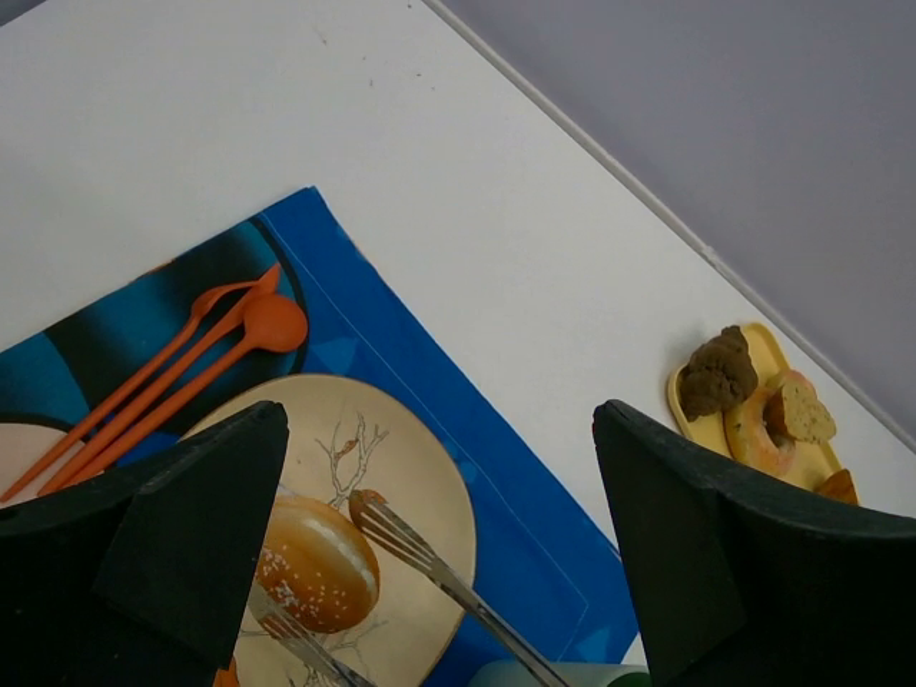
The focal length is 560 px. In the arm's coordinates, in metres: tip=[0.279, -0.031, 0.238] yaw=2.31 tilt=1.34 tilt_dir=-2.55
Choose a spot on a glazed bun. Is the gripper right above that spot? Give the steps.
Glazed bun: pixel (317, 566)
Spot straight below the gripper: (258, 510)
Error right in the image ≈ 0.020 m
Error up in the image ≈ -0.032 m
Image right, in the arm's axes = (cos(yaw), sin(yaw)) = (cos(2.31), sin(2.31)) = (-0.674, 0.739)
Image up, in the arm's axes = (-sin(yaw), cos(yaw)) = (-0.739, -0.674)
Move = error right · image right + error up · image up = 0.020 · (-0.674, 0.739) + (-0.032) · (-0.739, -0.674) = (0.010, 0.036) m
Goal = tip + move = (0.279, -0.031) + (0.010, 0.036) = (0.289, 0.005) m
Distance to move = √(0.010² + 0.036²) = 0.037 m
Lined up (within 0.02 m)? 0.037 ≥ 0.02, so no
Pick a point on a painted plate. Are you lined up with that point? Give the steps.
Painted plate: pixel (354, 437)
Spot straight below the gripper: (258, 510)
Error right in the image ≈ 0.050 m
Error up in the image ≈ 0.048 m
Image right, in the arm's axes = (cos(yaw), sin(yaw)) = (cos(2.31), sin(2.31)) = (-0.674, 0.739)
Image up, in the arm's axes = (-sin(yaw), cos(yaw)) = (-0.739, -0.674)
Move = error right · image right + error up · image up = 0.050 · (-0.674, 0.739) + 0.048 · (-0.739, -0.674) = (-0.069, 0.005) m
Goal = tip + move = (0.279, -0.031) + (-0.069, 0.005) = (0.210, -0.026) m
Distance to move = √((-0.069)² + 0.005²) = 0.069 m
Lined up (within 0.02 m)? 0.069 ≥ 0.02, so no
